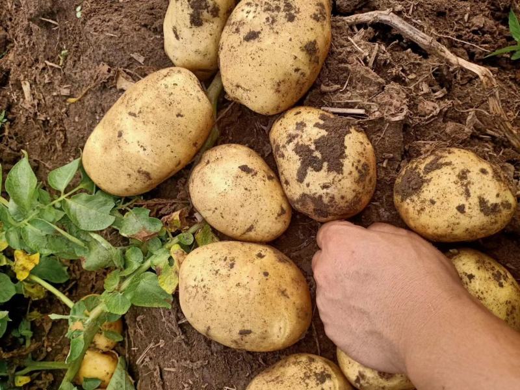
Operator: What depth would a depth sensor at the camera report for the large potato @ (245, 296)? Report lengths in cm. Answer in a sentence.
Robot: From where the picture was taken, the large potato @ (245, 296) is about 53.5 centimeters away.
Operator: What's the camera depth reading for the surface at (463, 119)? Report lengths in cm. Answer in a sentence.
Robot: From where the picture was taken, the surface at (463, 119) is about 57.5 centimeters away.
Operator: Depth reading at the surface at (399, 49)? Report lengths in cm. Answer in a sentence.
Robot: The surface at (399, 49) is at a depth of 59.4 centimeters.
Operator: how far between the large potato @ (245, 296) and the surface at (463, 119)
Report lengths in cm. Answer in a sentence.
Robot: Between the large potato @ (245, 296) and the surface at (463, 119), the distance is 21.8 centimeters.
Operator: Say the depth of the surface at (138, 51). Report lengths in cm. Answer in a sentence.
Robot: The camera is separated from the surface at (138, 51) by 61.6 centimeters.
